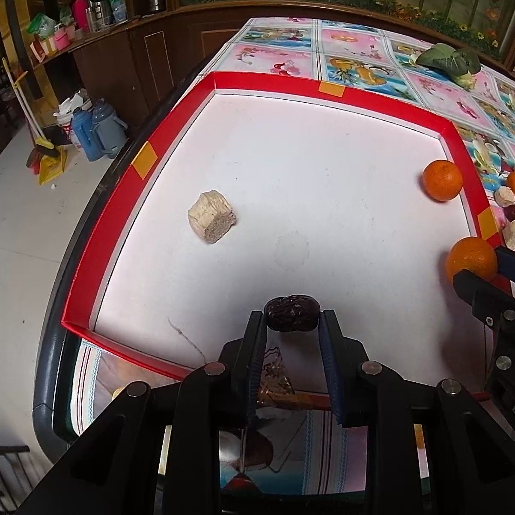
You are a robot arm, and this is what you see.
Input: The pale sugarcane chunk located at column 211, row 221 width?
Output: around 2.6 centimeters
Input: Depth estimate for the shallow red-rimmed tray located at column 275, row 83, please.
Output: around 22.4 centimeters
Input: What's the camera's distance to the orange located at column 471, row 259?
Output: around 13.8 centimeters
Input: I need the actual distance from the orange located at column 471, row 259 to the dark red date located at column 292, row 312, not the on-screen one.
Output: around 11.6 centimeters
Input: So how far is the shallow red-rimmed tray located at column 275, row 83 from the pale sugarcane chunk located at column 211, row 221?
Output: around 17.6 centimeters
